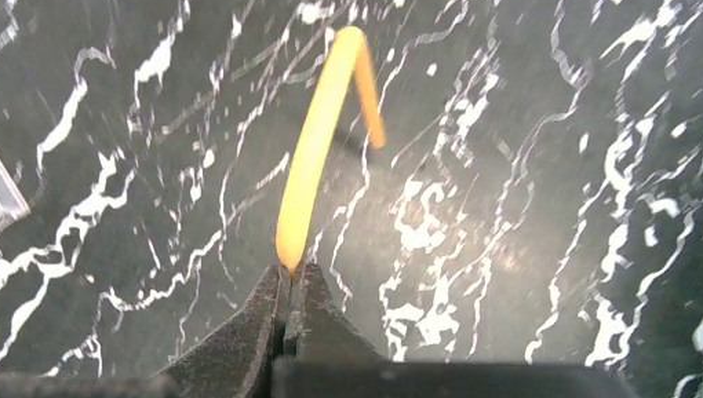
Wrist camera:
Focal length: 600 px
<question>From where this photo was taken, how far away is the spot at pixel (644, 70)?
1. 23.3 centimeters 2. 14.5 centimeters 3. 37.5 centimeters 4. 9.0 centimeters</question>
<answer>3. 37.5 centimeters</answer>
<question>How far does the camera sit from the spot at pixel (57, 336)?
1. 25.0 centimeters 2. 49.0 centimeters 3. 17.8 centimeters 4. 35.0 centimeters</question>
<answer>4. 35.0 centimeters</answer>
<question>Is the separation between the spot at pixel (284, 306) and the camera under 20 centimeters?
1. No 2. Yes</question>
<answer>2. Yes</answer>
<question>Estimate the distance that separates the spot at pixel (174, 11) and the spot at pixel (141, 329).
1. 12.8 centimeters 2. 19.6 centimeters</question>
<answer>2. 19.6 centimeters</answer>
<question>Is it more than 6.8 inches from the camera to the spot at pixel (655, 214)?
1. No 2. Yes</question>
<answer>2. Yes</answer>
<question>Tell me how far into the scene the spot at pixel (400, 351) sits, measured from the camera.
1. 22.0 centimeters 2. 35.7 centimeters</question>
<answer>2. 35.7 centimeters</answer>
